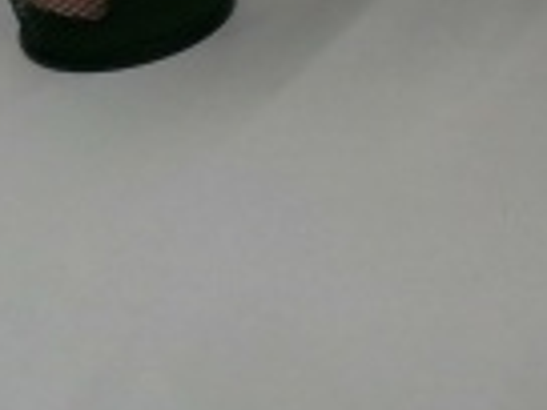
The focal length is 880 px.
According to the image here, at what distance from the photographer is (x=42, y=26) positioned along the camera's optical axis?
308 mm

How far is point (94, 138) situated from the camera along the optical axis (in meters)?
0.27

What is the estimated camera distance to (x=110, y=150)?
10.49 inches

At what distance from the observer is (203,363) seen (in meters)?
0.19

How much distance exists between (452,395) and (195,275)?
0.07 m

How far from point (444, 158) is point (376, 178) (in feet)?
0.07

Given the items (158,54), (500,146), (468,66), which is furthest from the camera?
(158,54)

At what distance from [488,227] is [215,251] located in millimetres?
68

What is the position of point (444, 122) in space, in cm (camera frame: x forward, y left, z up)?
(25.7, -4.8, 2.3)

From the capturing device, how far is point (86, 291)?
0.22 metres

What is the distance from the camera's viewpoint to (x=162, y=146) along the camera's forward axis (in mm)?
264

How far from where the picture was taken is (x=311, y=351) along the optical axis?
0.631 ft

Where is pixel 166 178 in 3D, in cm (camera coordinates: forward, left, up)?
(25.1, 3.1, 0.7)

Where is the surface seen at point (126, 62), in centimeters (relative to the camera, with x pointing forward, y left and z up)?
(30.6, 5.2, 5.0)

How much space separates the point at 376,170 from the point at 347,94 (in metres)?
0.04

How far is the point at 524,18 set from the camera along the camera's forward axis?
0.987ft

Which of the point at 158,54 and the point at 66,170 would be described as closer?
the point at 66,170

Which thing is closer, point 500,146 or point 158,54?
point 500,146

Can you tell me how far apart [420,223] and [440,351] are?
1.75 inches

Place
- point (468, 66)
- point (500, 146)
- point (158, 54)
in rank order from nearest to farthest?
point (500, 146) → point (468, 66) → point (158, 54)

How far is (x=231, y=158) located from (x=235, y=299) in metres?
0.06

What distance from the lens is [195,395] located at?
185 mm

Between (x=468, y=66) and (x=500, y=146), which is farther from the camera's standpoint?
(x=468, y=66)
